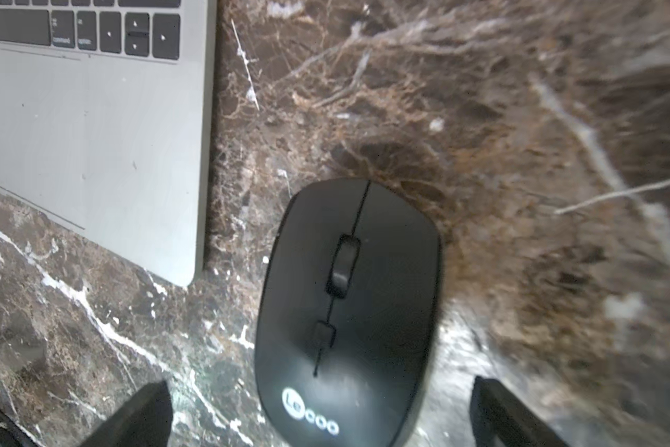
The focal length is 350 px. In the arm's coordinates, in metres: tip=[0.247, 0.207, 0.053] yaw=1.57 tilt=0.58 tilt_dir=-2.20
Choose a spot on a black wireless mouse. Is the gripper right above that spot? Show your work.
Black wireless mouse: pixel (347, 323)
Where the gripper would land: (341, 375)
Gap right in the picture ≈ 0.002 m
Gap up in the picture ≈ 0.015 m
Picture right, in the arm's axes = (cos(yaw), sin(yaw)) = (cos(1.57), sin(1.57)) = (0.001, 1.000)
Picture up, in the arm's axes = (-sin(yaw), cos(yaw)) = (-1.000, 0.001)
Move = gap right × picture right + gap up × picture up = 0.002 × (0.001, 1.000) + 0.015 × (-1.000, 0.001) = (-0.015, 0.002) m
Goal = tip + move = (0.247, 0.207) + (-0.015, 0.002) = (0.232, 0.209) m
Distance to move = √((-0.015)² + 0.002²) = 0.015 m
Lined up (within 0.02 m)? 0.015 < 0.02, so yes
